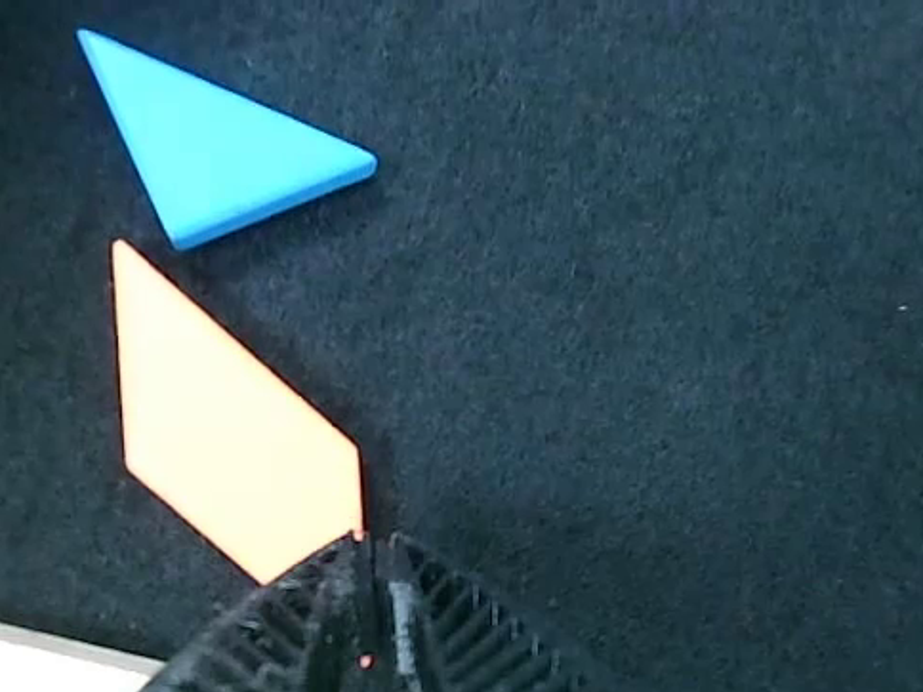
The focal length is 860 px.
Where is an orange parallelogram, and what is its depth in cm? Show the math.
Position in the image: (225, 429)
Edge pixels: (151, 489), (262, 363)
Span in the image = sqrt((262 - 151)^2 + (489 - 363)^2) = 168 px
Real span: about 2.7 cm
Depth = focal length * real span / span in the image = 860 * 2.7 / 168 = 13.8 cm
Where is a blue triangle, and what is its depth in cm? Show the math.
Position in the image: (218, 136)
Edge pixels: (167, 237), (230, 92)
Span in the image = sqrt((230 - 167)^2 + (237 - 92)^2) = 158 px
Real span: about 2.5 cm
Depth = focal length * real span / span in the image = 860 * 2.5 / 158 = 13.6 cm
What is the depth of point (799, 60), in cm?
15.5
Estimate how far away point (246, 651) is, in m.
0.103
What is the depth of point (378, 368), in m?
0.146
